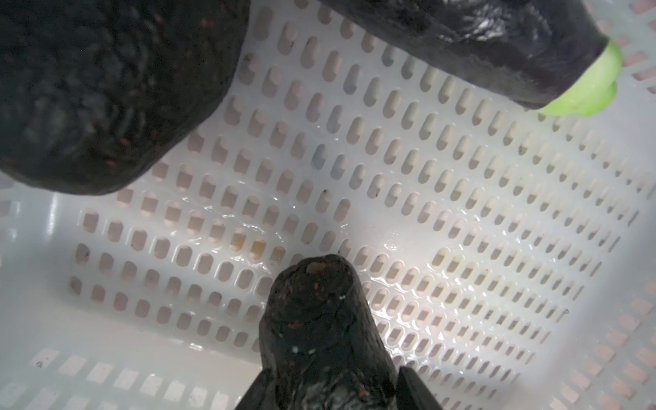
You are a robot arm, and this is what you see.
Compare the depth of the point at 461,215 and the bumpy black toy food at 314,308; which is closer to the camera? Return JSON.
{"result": "bumpy black toy food at 314,308"}
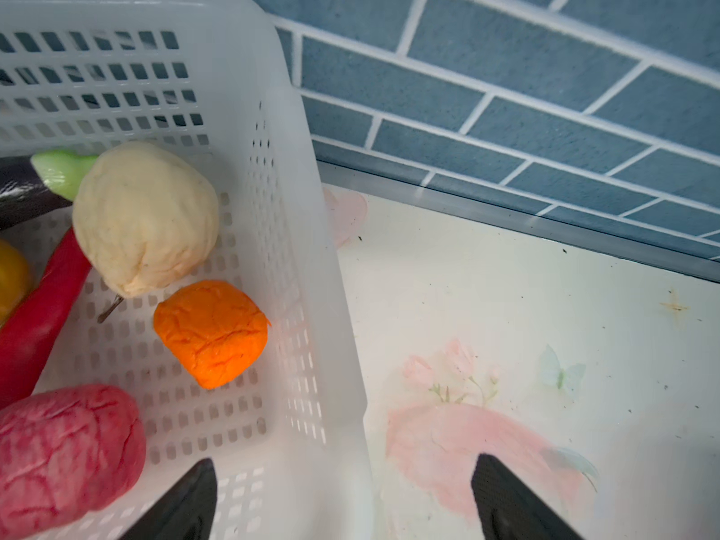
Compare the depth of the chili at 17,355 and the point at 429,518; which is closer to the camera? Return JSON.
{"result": "chili at 17,355"}
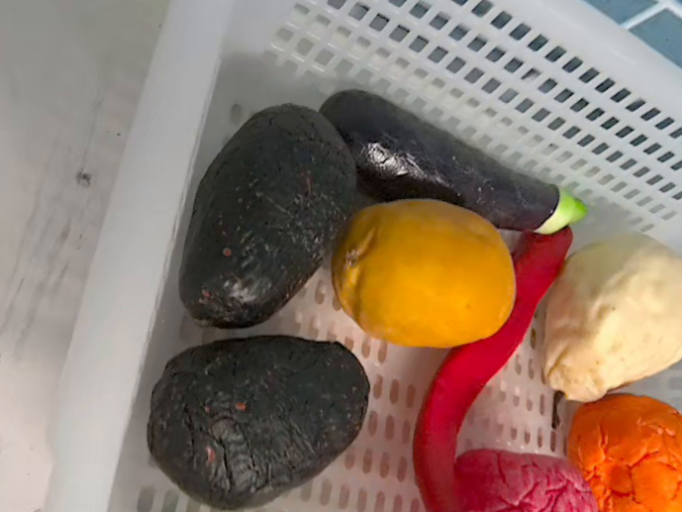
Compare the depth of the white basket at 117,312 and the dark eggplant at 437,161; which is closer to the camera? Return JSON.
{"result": "white basket"}
